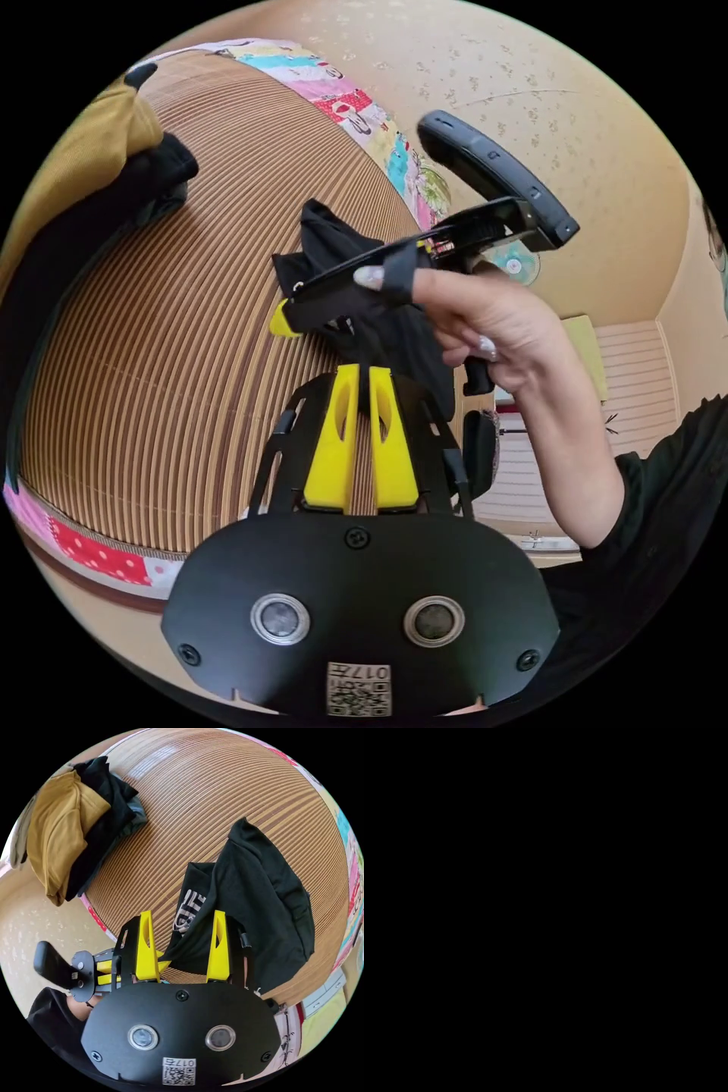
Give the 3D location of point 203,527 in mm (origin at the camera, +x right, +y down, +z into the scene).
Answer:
(-141, 133, 119)

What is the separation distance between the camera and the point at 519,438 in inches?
77.48

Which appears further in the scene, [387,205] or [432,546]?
[387,205]

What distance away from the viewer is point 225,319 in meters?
0.163

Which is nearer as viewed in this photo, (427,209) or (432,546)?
(432,546)

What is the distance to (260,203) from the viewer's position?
0.615 feet

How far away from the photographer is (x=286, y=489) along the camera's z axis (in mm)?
62

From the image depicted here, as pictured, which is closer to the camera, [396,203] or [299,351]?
[299,351]

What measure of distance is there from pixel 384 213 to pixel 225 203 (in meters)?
0.381

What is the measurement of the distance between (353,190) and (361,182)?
6.5 centimetres

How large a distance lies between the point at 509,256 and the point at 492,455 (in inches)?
48.41

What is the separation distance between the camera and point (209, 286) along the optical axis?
151mm

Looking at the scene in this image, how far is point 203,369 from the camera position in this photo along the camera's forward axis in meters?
0.146

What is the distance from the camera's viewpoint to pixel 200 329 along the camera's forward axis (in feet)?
0.477

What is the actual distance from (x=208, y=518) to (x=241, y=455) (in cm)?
6.9

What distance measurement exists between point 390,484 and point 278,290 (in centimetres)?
21.6

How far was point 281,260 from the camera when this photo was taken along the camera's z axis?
0.200 metres

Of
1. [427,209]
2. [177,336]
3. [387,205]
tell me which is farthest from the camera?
[427,209]

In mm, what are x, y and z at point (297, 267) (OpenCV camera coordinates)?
(-80, -115, 214)

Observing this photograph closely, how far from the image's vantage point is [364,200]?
0.361 meters

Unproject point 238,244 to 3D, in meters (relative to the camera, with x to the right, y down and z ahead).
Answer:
(-0.132, -0.130, 0.172)

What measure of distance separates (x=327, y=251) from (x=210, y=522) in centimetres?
31.9

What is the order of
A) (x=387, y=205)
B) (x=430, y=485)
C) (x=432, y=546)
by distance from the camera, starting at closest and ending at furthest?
(x=432, y=546)
(x=430, y=485)
(x=387, y=205)
